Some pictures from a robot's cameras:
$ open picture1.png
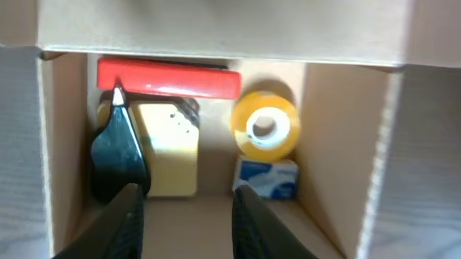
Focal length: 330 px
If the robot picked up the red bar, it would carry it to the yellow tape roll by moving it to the right in the frame.
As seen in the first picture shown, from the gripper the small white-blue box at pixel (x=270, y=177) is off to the right.
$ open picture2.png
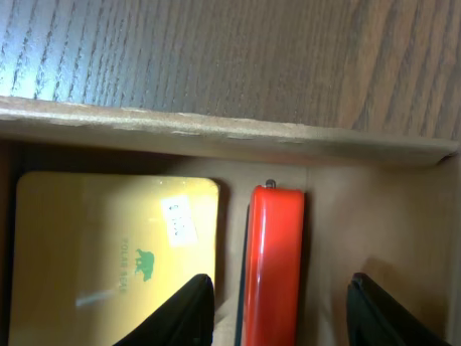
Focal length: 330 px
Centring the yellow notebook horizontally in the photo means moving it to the right.
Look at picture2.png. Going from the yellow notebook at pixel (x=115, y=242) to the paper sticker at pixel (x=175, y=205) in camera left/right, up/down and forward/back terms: 1.0 in to the right, 0.6 in up and 0.2 in forward.
